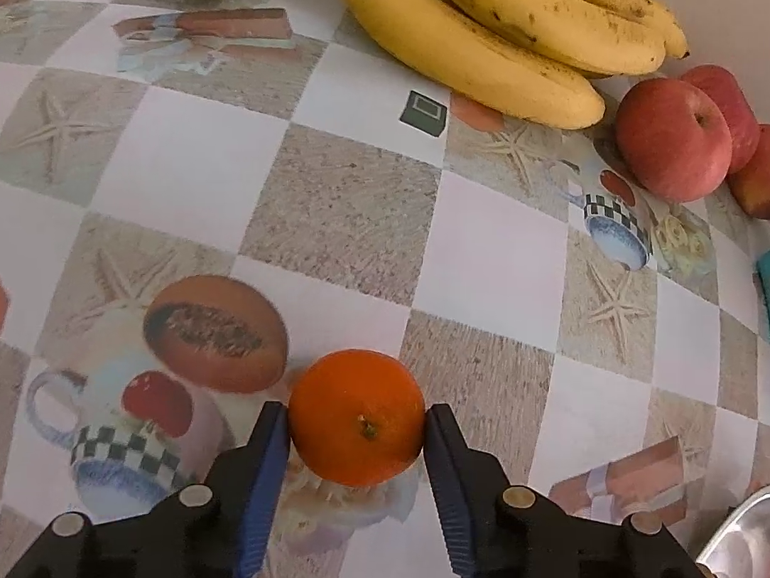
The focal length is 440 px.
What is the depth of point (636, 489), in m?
0.16
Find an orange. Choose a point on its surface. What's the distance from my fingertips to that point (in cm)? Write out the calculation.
Where the fingertips would meet: pixel (350, 412), depth ≈ 13.1 cm
Orange: pixel (357, 409), depth ≈ 10.8 cm
Ahead = object depth - fingertip depth = 10.8 - 13.1 = -2.3 cm
Right of the fingertips ≈ 0.2 cm
Down from the fingertips ≈ -0.7 cm
Distance = √(ahead² + right² + down²) = √((-2.3)² + 0.2² + (-0.7)²) = 2.4 cm
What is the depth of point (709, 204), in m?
0.23
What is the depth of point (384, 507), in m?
0.14
